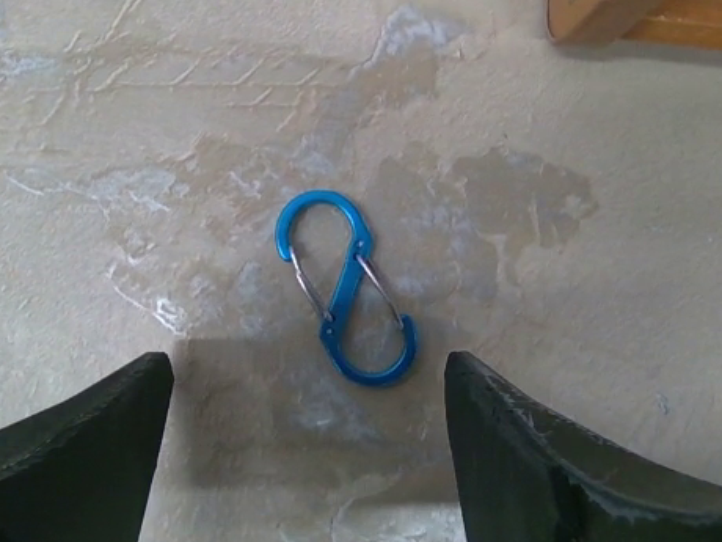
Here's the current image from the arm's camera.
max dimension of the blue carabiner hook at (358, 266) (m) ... 0.053
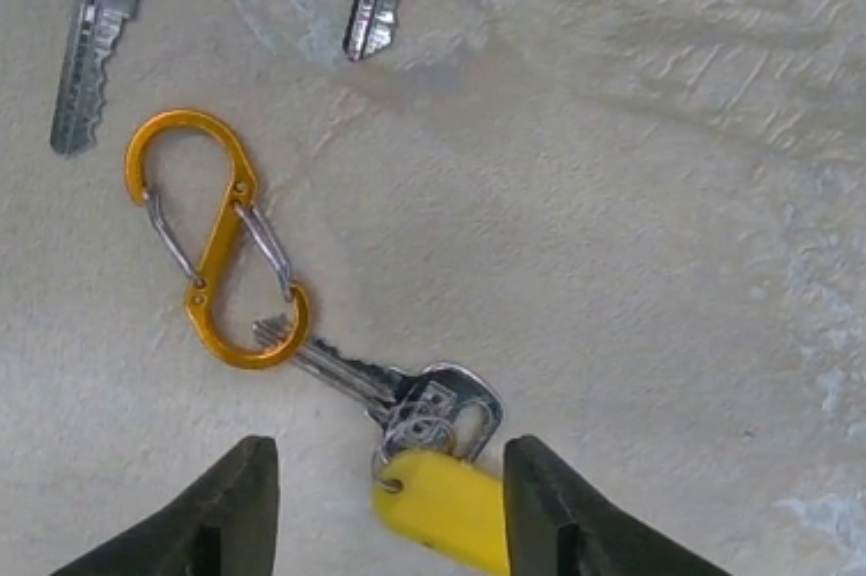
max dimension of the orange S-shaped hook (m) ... 0.052
